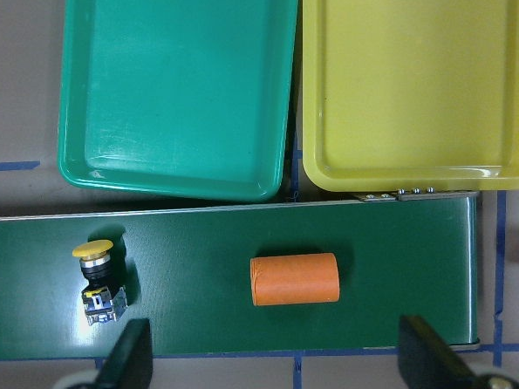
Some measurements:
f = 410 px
Suppose a hand presses on the camera-view left side of the yellow-capped button at (93, 249) and shoves it sideways; will the yellow-capped button at (93, 249) go toward the gripper or away from the gripper?
=> Toward the gripper.
Moving the teal tray at (179, 55) which way, right or left, would make it less off-centre in the picture?
=> Right.
